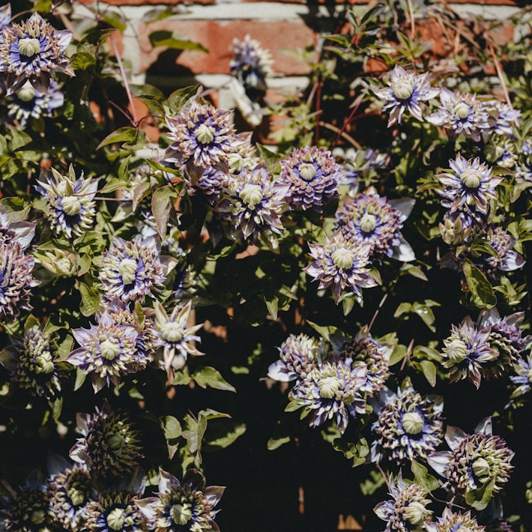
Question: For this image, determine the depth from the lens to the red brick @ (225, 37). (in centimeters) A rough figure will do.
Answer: 93 centimeters from the camera.

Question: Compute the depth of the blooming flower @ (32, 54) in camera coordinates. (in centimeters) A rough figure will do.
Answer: Somewhere near 74 centimeters.

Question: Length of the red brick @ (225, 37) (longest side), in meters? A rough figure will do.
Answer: About 0.22 meters, I think.

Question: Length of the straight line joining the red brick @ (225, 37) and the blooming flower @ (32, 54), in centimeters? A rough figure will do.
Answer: It's about 28 centimeters.

